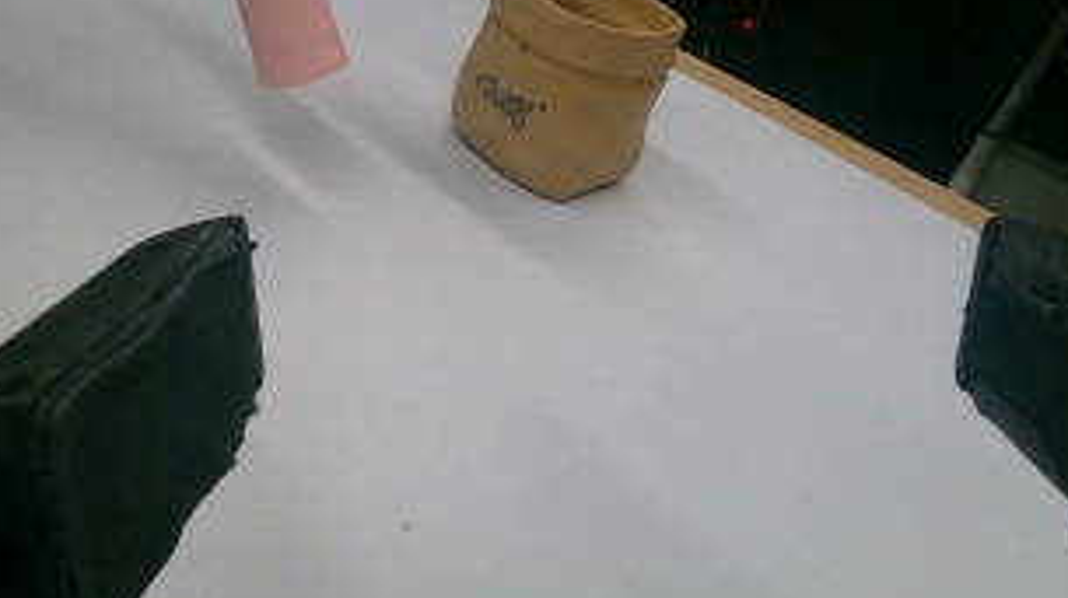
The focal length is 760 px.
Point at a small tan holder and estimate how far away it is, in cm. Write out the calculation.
Pixel: (569, 61)
Edges: (474, 45), (647, 114)
Size in pixels = √((647 − 474)² + (114 − 45)²) = 186 px
Physical size ≈ 7.5 cm
Distance = focal length × physical size / size in pixels = 760 × 7.5 / 186 = 30.6 cm
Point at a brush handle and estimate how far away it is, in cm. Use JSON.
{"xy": [295, 43], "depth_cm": 24.0}
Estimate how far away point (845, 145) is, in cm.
50.6
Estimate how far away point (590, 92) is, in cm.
28.9
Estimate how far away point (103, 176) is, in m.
0.252
